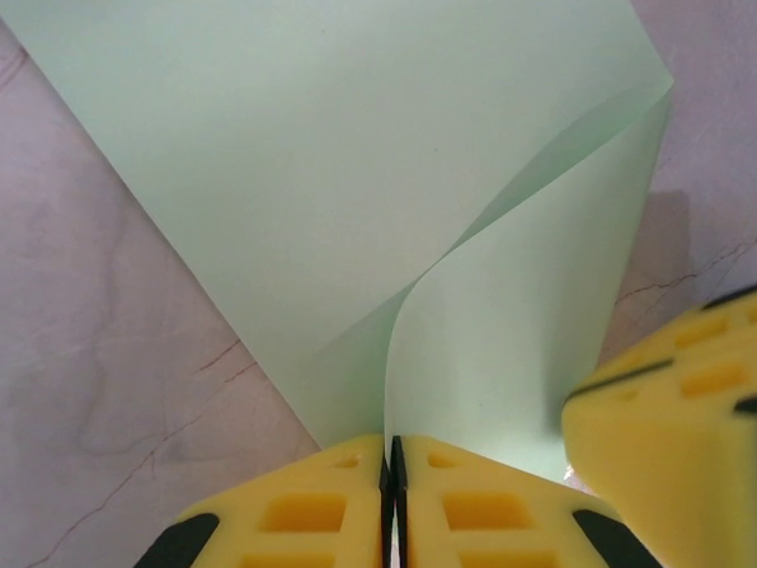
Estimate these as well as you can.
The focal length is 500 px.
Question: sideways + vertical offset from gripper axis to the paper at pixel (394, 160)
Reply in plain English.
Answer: In the wrist camera view, aligning the jaws with the paper takes a move of 0.0 cm to the right and 5.1 cm up.

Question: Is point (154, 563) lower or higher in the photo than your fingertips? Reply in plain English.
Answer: In the photo, point (154, 563) appears lower than the fingertips.

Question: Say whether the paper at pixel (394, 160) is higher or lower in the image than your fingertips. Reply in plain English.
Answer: In the image, the paper at pixel (394, 160) appears higher than the fingertips.

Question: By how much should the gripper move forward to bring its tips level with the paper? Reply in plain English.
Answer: Depth-wise, along the approach, the paper lies in front of the fingers by 2.0 cm.

